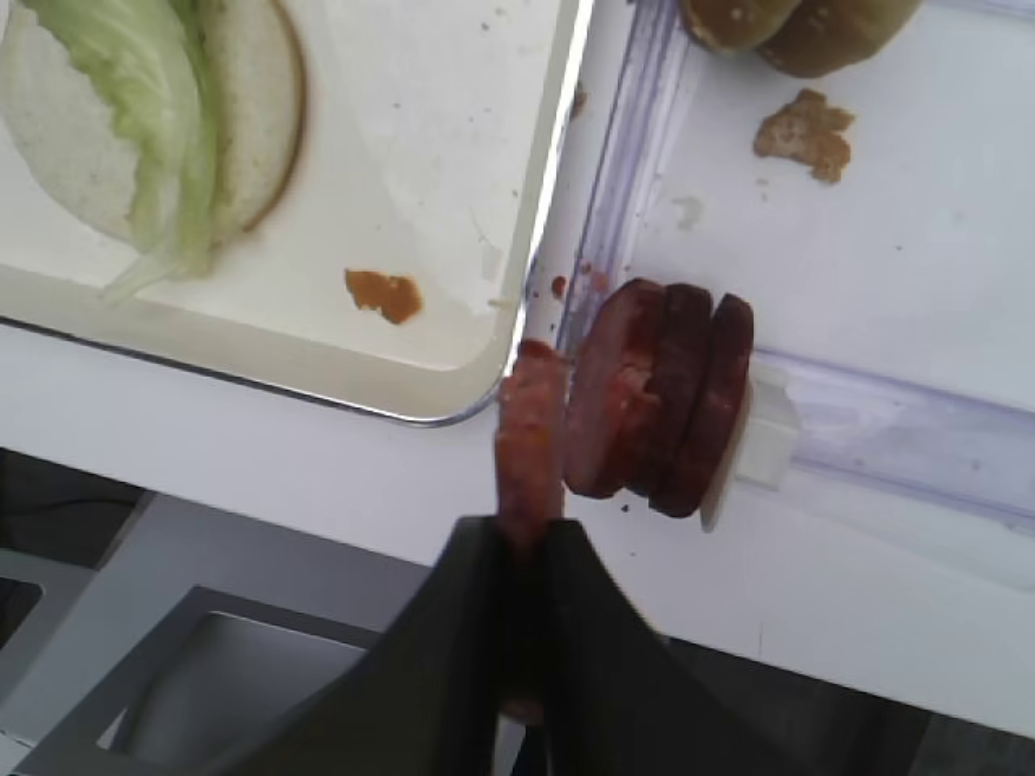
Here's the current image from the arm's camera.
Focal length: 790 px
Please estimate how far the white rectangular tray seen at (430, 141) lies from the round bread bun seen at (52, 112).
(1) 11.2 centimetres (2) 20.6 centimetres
1
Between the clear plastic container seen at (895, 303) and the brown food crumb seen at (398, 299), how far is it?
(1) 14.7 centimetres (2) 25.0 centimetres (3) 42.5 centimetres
1
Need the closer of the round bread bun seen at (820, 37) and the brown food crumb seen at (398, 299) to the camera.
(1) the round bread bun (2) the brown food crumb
1
